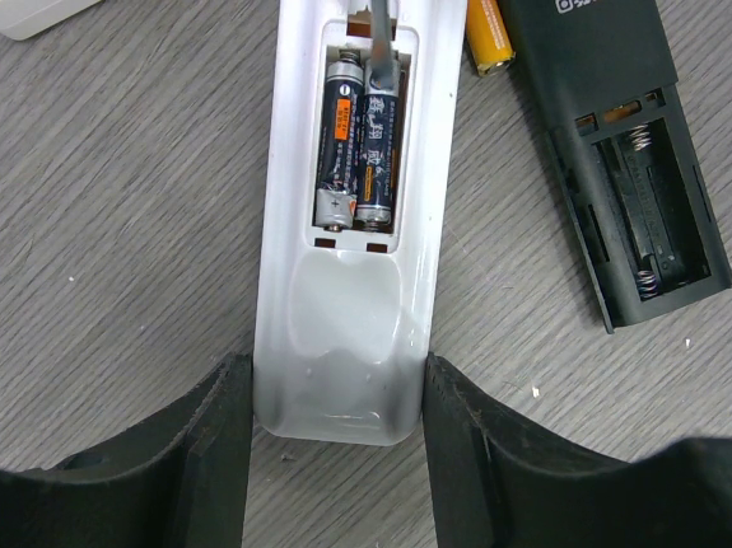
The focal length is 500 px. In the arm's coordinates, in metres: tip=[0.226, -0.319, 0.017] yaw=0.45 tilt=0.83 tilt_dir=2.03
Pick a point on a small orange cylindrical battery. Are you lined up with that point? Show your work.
Small orange cylindrical battery: at (486, 37)
Where the gripper would land, going straight down: (340, 368)
Gap right in the picture ≈ 0.040 m
Gap up in the picture ≈ 0.093 m
Picture right, in the arm's axes = (cos(yaw), sin(yaw)) = (cos(0.45), sin(0.45)) = (0.900, 0.435)
Picture up, in the arm's axes = (-sin(yaw), cos(yaw)) = (-0.435, 0.900)
Move = gap right * picture right + gap up * picture up = 0.040 * (0.900, 0.435) + 0.093 * (-0.435, 0.900) = (-0.004, 0.101) m
Target = tip + move = (0.226, -0.319) + (-0.004, 0.101) = (0.222, -0.218) m
Distance to move = sqrt((-0.004)^2 + 0.101^2) = 0.101 m
Lined up (within 0.02 m)? 0.101 >= 0.02, so no
